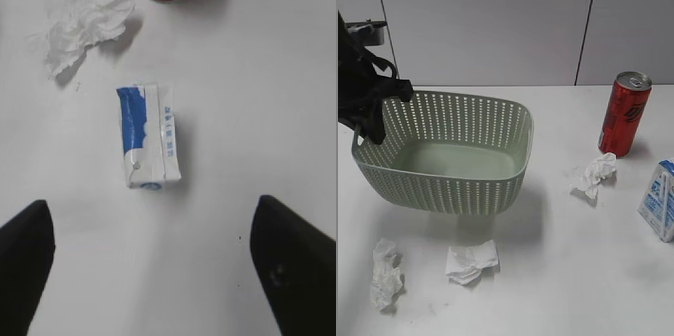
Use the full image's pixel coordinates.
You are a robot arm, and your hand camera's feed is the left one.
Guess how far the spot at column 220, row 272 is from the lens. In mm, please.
312 mm

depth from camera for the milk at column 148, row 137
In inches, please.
8.3 in

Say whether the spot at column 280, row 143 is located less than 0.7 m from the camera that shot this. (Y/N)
Y

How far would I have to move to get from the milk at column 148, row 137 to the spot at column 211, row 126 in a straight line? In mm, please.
118 mm

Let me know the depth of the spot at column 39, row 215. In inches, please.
4.2 in

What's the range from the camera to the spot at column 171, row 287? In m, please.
0.309 m

